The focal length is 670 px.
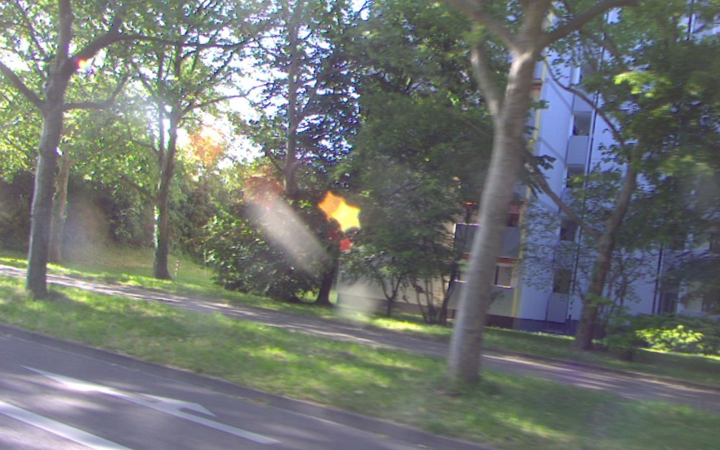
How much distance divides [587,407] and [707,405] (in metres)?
3.45

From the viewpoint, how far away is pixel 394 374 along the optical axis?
10.6 metres

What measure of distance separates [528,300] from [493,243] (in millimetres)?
24241

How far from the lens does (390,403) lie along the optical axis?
8404 millimetres

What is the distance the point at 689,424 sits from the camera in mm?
8431

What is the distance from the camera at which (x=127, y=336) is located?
42.6 ft

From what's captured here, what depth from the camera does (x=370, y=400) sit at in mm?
8603

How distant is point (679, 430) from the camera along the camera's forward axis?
26.0ft

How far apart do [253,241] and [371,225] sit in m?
5.36

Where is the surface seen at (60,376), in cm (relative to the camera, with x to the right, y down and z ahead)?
(-406, 200, 942)

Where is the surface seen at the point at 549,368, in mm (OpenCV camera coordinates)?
(4125, 2989, 13976)

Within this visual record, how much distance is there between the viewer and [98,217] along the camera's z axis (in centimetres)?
4491

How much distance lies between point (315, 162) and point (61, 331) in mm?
13071

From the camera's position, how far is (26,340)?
12663 millimetres

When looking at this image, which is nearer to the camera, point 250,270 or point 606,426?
point 606,426

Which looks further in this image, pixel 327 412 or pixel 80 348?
pixel 80 348

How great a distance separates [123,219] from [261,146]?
977 inches

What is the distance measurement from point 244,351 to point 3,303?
775 cm

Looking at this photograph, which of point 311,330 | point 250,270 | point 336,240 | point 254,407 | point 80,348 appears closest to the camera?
point 254,407

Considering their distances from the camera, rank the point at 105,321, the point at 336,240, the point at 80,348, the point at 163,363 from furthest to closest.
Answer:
the point at 336,240 → the point at 105,321 → the point at 80,348 → the point at 163,363

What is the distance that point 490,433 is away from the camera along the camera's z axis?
727cm

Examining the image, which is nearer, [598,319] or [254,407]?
[254,407]

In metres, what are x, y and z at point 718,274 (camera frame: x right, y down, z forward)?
(8.10, 1.03, 14.28)
